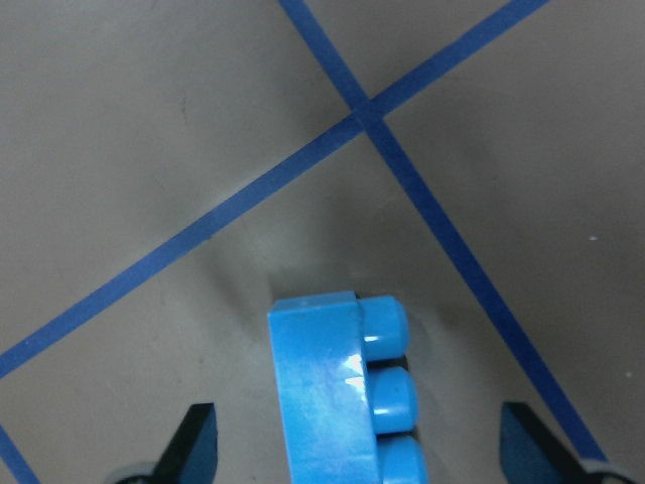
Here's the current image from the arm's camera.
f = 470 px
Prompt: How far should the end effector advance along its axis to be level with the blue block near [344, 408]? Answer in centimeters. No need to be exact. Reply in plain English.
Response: Along where the gripper points, the separation between its tips and the blue block near [344, 408] is 3 centimeters.

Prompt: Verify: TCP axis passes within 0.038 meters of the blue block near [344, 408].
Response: yes

